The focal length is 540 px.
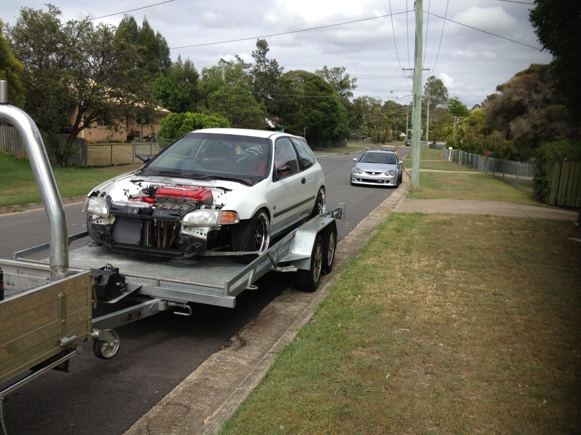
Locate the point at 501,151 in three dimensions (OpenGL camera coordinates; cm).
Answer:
(1284, 402, -3291)

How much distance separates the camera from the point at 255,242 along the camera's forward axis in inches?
233

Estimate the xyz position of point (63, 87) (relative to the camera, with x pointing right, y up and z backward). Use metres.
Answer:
(-9.34, 5.36, -22.20)

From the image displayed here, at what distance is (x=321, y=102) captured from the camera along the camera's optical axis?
69.8 meters

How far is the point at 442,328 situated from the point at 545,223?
797 cm

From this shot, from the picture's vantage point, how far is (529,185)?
19.5 meters

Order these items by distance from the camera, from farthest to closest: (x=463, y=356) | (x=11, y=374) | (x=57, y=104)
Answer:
(x=57, y=104)
(x=463, y=356)
(x=11, y=374)

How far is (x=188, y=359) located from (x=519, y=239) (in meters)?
7.50

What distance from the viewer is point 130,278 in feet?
15.9

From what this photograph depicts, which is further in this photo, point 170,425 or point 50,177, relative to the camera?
point 170,425

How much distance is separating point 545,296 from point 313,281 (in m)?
2.83

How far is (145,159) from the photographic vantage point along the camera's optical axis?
7371 millimetres

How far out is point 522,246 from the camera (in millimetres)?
9523

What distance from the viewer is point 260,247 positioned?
613 cm

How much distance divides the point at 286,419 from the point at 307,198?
4763 millimetres

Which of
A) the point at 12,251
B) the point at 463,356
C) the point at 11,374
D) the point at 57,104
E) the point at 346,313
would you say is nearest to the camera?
the point at 11,374

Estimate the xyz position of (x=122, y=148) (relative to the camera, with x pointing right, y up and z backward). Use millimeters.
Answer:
(-10130, 4154, -32625)

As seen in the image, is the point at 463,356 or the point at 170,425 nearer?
the point at 170,425

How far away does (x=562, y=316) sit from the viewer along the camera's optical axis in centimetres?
591

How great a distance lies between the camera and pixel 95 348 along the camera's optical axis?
373 cm

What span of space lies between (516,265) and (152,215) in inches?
220

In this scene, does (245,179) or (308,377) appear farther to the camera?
(245,179)

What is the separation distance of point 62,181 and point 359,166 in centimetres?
1123
